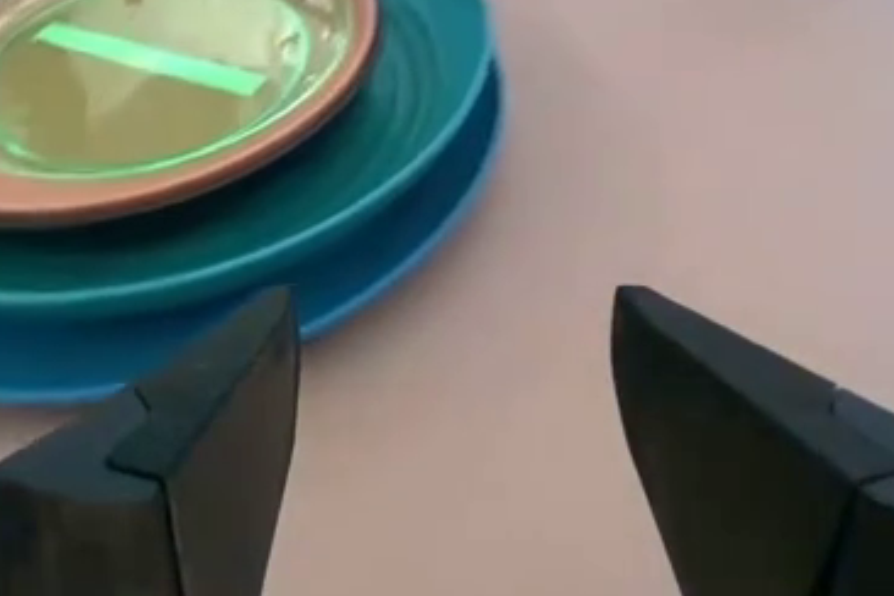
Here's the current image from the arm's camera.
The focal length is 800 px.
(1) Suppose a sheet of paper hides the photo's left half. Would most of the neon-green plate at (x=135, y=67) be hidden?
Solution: yes
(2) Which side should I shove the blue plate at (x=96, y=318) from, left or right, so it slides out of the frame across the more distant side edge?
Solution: left
